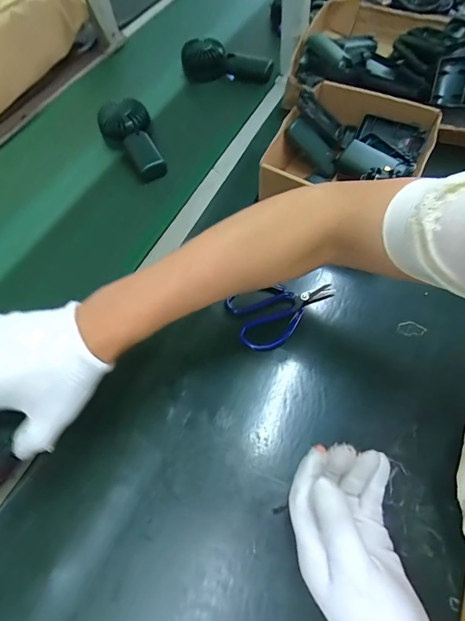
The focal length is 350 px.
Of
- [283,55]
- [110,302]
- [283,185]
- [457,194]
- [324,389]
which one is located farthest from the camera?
[283,55]

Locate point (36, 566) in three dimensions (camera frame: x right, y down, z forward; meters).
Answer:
(-0.171, 0.223, 0.309)

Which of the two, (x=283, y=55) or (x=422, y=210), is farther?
(x=283, y=55)

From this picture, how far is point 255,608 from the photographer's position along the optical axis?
0.29 metres

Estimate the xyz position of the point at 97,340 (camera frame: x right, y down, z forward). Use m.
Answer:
(-0.103, 0.023, 0.271)

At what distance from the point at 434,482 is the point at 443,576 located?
7.3 centimetres

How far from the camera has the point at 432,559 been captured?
0.30 metres

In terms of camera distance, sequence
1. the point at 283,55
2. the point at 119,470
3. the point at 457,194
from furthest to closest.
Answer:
the point at 283,55 > the point at 119,470 > the point at 457,194

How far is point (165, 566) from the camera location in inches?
11.97

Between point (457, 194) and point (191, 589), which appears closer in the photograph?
point (457, 194)

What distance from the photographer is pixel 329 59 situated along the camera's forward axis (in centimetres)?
58.1

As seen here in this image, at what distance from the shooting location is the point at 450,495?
0.33 m

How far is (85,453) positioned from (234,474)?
14.6 centimetres

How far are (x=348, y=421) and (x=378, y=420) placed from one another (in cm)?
3.2

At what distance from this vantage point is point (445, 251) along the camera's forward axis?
228 millimetres

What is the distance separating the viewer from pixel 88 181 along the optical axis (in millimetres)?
616

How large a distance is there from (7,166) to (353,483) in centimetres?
65.3

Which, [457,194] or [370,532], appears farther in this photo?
[370,532]

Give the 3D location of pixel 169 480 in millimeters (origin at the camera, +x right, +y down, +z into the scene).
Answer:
(-60, 162, 336)

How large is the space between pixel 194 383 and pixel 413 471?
0.749 feet

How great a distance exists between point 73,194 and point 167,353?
0.40m

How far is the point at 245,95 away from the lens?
73.4 centimetres

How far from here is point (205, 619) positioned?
0.936 ft
